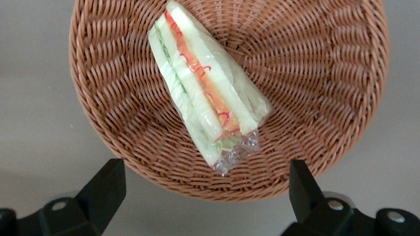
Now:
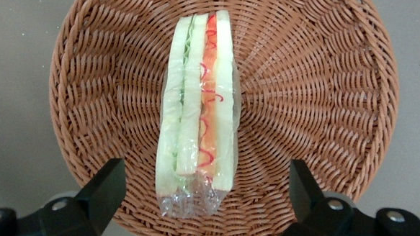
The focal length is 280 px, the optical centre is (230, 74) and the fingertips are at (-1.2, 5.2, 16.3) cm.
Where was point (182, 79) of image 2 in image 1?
[175, 75]
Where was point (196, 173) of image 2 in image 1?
[223, 133]
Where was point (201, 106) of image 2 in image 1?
[198, 84]
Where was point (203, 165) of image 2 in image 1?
[225, 124]
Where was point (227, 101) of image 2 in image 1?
[214, 67]
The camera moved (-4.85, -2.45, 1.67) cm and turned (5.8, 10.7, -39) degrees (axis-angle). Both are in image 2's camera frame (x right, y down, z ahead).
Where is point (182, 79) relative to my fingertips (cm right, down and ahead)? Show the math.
Match in image 1: (175, 75)
Lens distortion: small
With the camera's turn undone = (175, 75) rotated by (-5.8, -10.7, 39) degrees = (125, 48)
Disparity in x = 125 − 182 = -57 px
Pixels from centre = 125 − 230 = -105 px
Depth = (focal length × move right − pixels from centre × move ahead) / disparity = (280 × (-4.85) − (-105) × 1.67) / (-57) = (-1358 − (-175.35)) / (-57) = -1182.65 / (-57) = 20.7 cm
Right of the camera = (x − centre x) × depth / focal length = (182 − 230) × 20.7 / 280 = -3.5 cm
Down from the camera = (y − centre y) × depth / focal length = (79 − 74) × 20.7 / 280 = 0.4 cm
From the fingertips = (right, down, depth) − fingertips = (-3.5, 0.4, 20.7) − (-1.2, 5.2, 16.3) = (-2.3, -4.8, 4.4) cm
Between the fingers? no
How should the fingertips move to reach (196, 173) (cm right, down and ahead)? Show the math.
Match in image 1: (223, 133)
Lens distortion: small
With the camera's turn undone = (223, 133) rotated by (-5.8, -10.7, 39) degrees = (125, 127)
Disparity in x = 125 − 196 = -71 px
Pixels from centre = 125 − 230 = -105 px
Depth = (focal length × move right − pixels from centre × move ahead) / disparity = (280 × (-4.85) − (-105) × 1.67) / (-71) = (-1358 − (-175.35)) / (-71) = -1182.65 / (-71) = 16.7 cm
Right of the camera = (x − centre x) × depth / focal length = (196 − 230) × 16.7 / 280 = -2.0 cm
Down from the camera = (y − centre y) × depth / focal length = (173 − 74) × 16.7 / 280 = 5.9 cm
From the fingertips = (right, down, depth) − fingertips = (-2.0, 5.9, 16.7) − (-1.2, 5.2, 16.3) = (-0.8, 0.7, 0.4) cm
Between the fingers? yes
